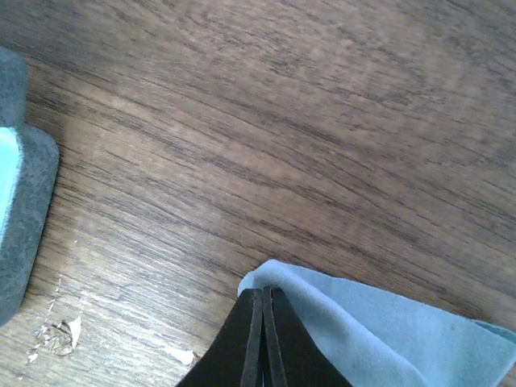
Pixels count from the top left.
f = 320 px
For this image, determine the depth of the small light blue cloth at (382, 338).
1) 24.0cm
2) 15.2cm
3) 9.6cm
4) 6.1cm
3)
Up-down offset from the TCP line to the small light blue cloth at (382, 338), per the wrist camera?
down 1.0cm
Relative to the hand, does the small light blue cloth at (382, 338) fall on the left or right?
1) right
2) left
1)
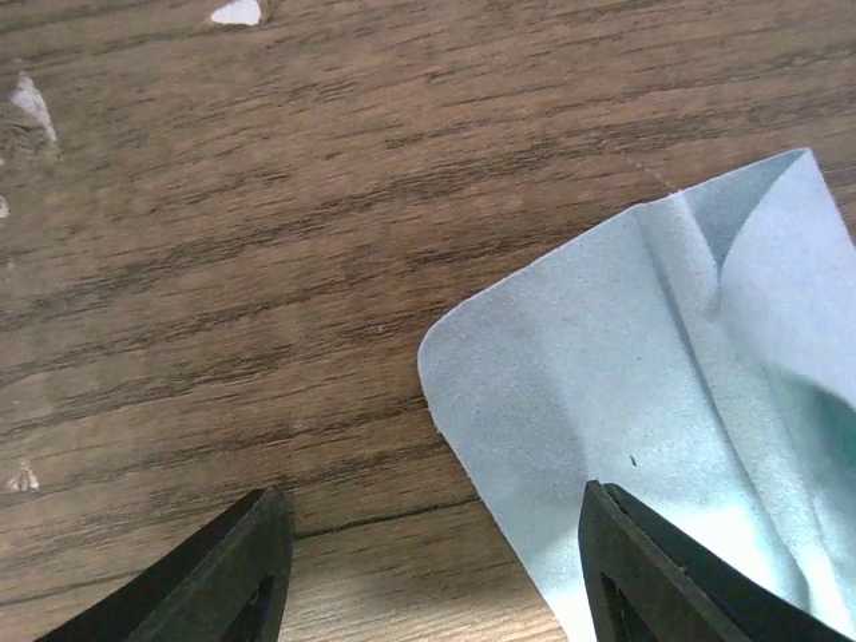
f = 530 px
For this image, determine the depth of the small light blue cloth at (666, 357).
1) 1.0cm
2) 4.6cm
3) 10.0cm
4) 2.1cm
3)
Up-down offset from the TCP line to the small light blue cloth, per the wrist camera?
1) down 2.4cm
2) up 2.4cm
2)
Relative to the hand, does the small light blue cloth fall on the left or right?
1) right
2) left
1)
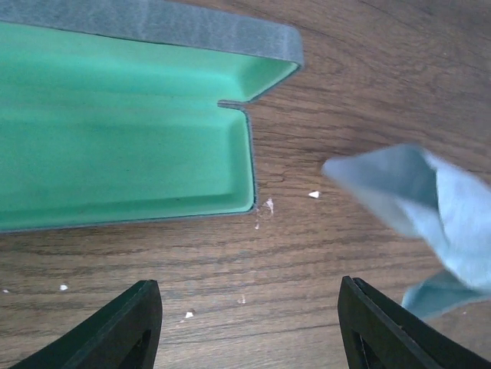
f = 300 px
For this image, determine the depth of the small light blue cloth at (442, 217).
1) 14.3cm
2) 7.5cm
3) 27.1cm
1)
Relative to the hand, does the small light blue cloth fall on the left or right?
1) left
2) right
2)
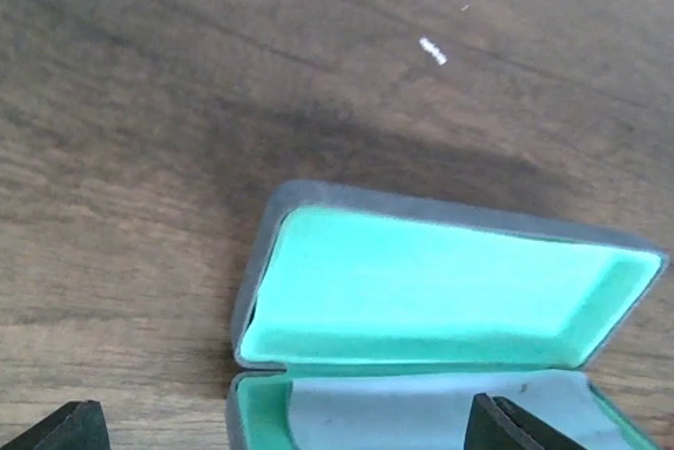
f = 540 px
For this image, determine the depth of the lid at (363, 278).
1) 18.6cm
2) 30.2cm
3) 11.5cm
1)
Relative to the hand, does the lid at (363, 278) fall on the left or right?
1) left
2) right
2)
